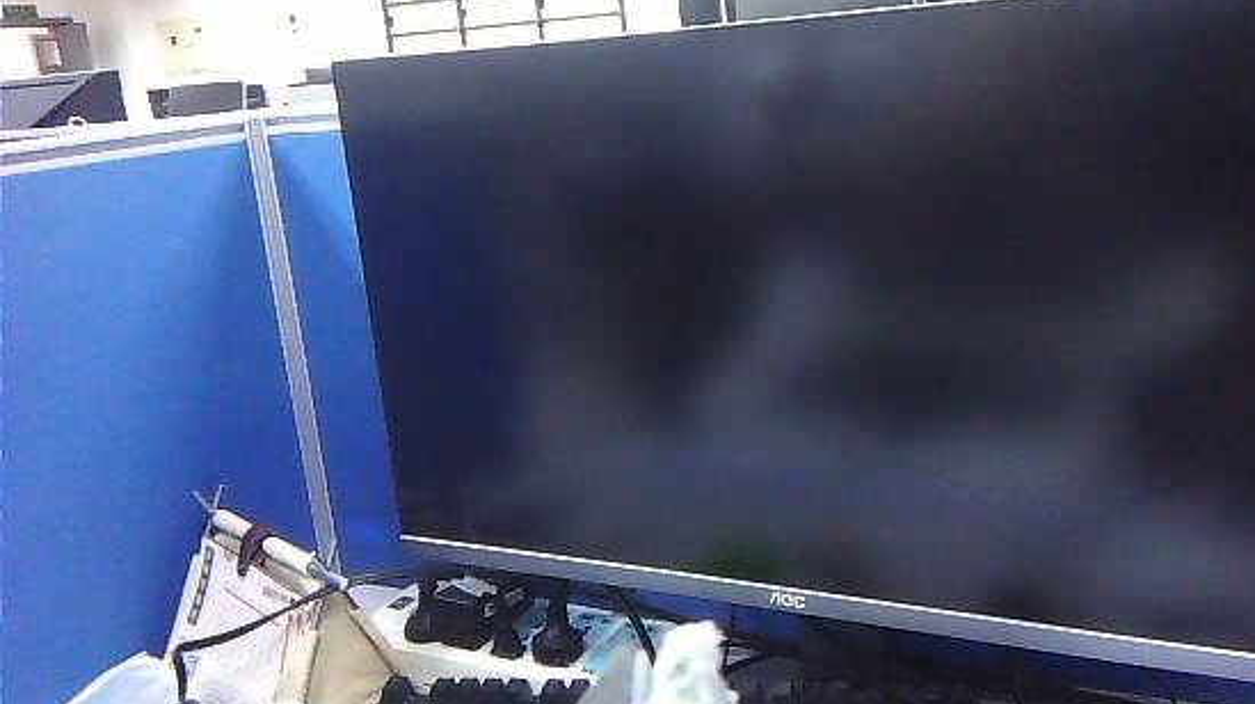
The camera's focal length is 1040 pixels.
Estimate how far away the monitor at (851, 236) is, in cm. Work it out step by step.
Physical size ≈ 36.2 cm
Edges: (850, 618), (853, 14)
Apparent size = sqrt((853 - 850)^2 + (618 - 14)^2) = 604 px
Depth = focal length * physical size / apparent size = 1040 * 36.2 / 604 = 62.3 cm
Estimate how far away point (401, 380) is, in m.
0.745
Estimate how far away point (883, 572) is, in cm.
62.8
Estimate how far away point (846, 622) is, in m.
0.746
